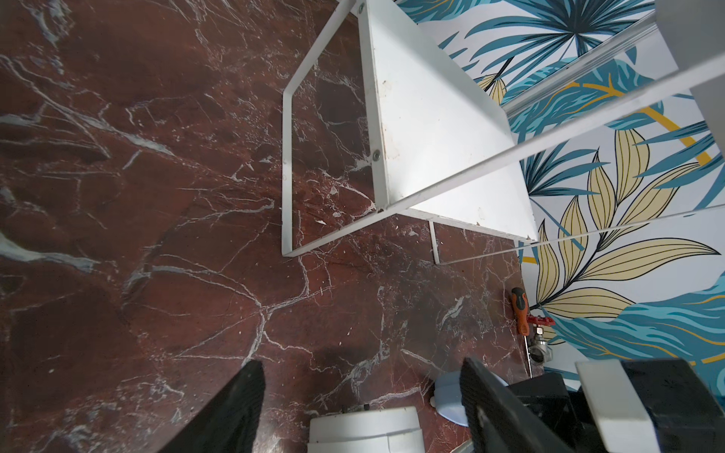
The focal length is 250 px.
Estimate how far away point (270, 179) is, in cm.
29.2
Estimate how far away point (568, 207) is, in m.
0.680
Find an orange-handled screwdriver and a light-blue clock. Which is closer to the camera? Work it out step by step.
Orange-handled screwdriver: at (520, 310), depth ≈ 59.5 cm
Light-blue clock: at (446, 396), depth ≈ 33.9 cm
Compare the depths: 33.9 < 59.5
Closer: light-blue clock
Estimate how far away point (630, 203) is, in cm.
58.9
